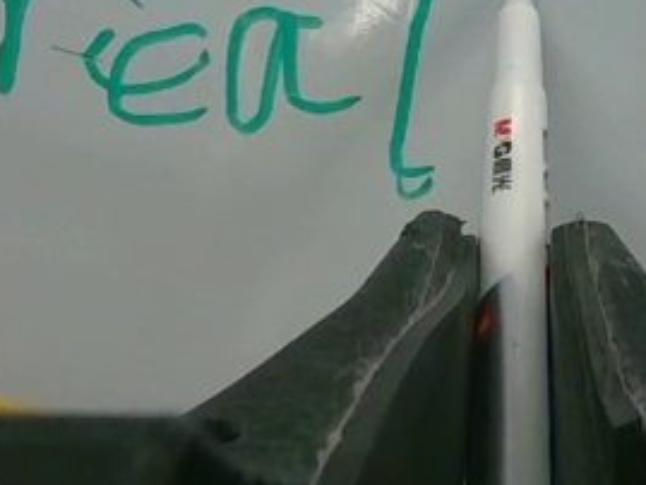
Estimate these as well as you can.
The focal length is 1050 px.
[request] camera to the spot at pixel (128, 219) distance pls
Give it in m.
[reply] ~0.247 metres
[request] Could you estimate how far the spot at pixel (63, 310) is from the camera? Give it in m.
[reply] ~0.268 metres
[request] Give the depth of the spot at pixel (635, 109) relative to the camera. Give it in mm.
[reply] ~195 millimetres
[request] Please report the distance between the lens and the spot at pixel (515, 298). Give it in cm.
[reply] ~12.9 centimetres
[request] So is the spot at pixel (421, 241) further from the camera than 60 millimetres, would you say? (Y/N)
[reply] Y
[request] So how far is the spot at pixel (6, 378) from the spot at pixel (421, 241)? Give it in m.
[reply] ~0.185 metres
